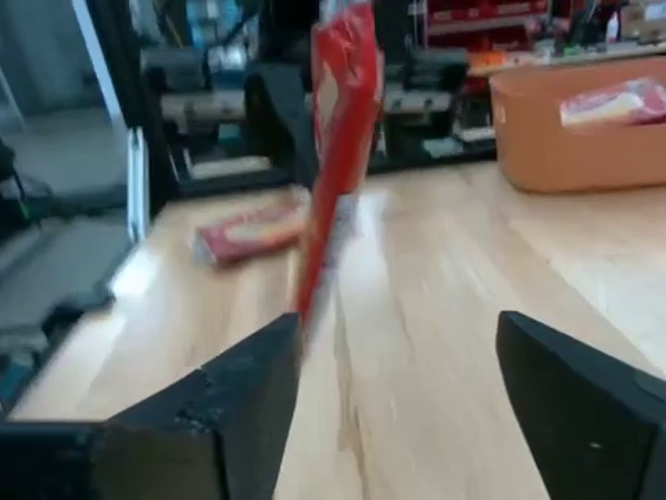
pixel (106, 202) farther than pixel (219, 306) by (cm):
26.4
depth reading for pixel (555, 404) (cm):
7.8
estimated depth of pixel (575, 297) (cm):
33.5
